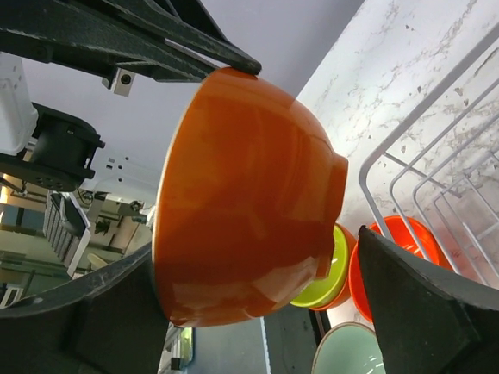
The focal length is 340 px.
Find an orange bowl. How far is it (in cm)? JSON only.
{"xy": [252, 190], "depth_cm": 10.6}
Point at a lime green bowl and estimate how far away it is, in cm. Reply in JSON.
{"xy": [321, 292], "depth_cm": 40.7}
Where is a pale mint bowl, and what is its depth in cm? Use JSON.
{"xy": [347, 367], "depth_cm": 36.8}
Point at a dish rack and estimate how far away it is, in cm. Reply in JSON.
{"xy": [477, 176], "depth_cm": 34.4}
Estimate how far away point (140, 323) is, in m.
0.10
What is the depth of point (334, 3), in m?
0.69
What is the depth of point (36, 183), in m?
0.44
